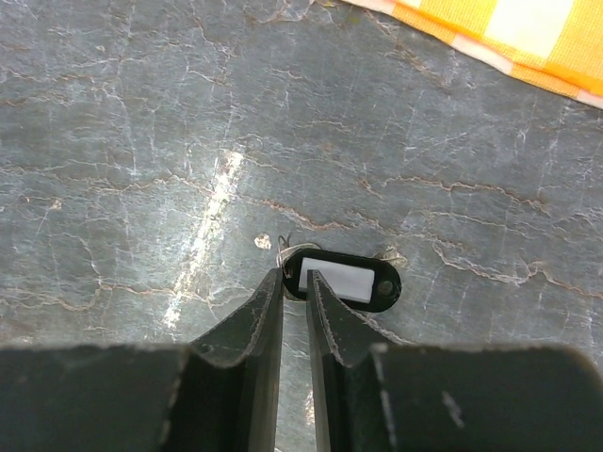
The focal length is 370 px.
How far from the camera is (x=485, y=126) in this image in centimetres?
14.4

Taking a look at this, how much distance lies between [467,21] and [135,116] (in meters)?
0.140

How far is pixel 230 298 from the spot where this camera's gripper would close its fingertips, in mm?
32

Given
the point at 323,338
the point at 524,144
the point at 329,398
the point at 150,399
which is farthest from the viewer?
the point at 524,144

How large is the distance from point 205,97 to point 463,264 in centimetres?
12.8

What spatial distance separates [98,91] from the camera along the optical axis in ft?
0.534

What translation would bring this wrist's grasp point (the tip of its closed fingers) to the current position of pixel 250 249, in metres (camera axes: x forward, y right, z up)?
(0.009, -0.019, 0.011)

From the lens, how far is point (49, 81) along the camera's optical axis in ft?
0.542

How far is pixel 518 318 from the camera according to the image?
0.480ft

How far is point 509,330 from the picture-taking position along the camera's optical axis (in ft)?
0.482

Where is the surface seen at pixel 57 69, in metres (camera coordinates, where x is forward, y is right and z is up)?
(0.165, -0.110, 0.071)

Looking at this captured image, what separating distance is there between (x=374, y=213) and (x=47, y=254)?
0.150 m

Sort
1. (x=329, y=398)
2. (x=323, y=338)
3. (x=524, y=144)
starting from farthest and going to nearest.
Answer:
(x=524, y=144) → (x=323, y=338) → (x=329, y=398)

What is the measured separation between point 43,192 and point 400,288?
16.6cm

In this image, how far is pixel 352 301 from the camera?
0.497 feet

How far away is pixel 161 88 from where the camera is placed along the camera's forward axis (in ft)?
0.522

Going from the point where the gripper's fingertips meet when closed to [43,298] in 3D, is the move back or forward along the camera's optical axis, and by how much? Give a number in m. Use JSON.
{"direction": "forward", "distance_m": 0.022}

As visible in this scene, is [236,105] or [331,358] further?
[236,105]

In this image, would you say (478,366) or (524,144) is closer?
(478,366)

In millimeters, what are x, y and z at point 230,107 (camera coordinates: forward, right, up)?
(156, -30, 51)

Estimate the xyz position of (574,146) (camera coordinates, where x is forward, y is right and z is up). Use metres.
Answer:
(0.141, 0.106, 0.031)

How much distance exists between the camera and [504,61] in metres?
0.139

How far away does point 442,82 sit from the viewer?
145 millimetres

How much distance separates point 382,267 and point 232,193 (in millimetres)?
70

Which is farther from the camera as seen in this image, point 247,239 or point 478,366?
point 247,239

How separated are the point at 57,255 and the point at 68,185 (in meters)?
0.033

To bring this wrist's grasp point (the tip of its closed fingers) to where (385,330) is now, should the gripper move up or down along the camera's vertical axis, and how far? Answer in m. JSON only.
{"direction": "down", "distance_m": 0.023}
